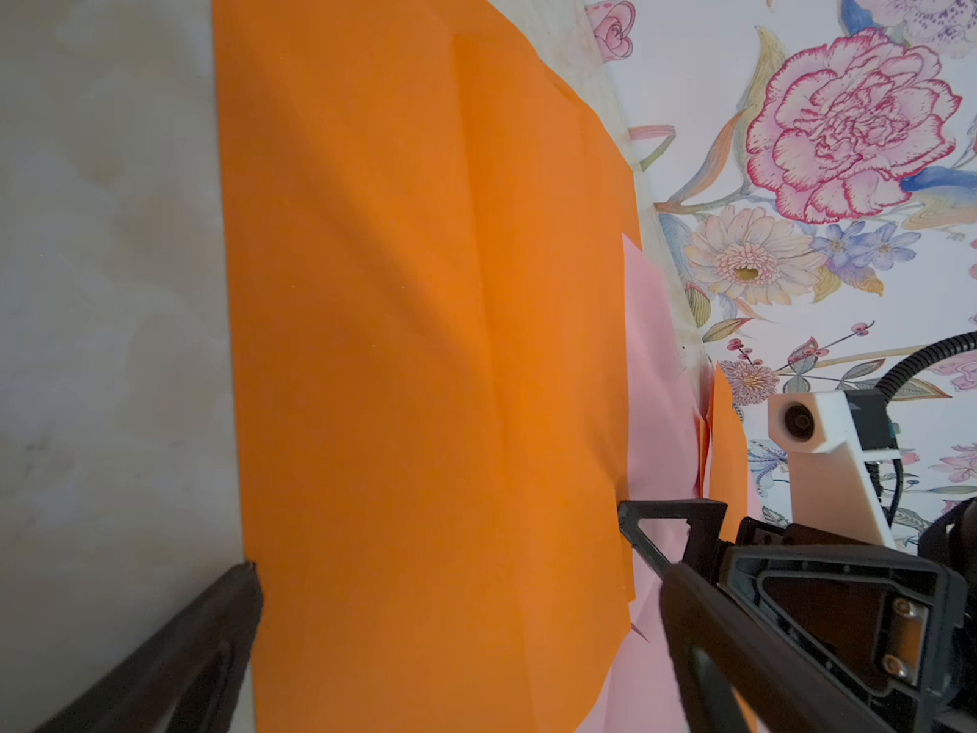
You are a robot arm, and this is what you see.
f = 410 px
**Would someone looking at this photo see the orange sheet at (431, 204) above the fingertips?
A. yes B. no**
A

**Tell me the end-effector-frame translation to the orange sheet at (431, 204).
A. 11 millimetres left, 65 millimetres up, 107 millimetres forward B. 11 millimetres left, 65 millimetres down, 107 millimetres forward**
A

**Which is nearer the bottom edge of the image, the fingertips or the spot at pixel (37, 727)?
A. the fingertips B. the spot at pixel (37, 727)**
B

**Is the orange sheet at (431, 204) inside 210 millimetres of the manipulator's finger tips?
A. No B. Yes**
B

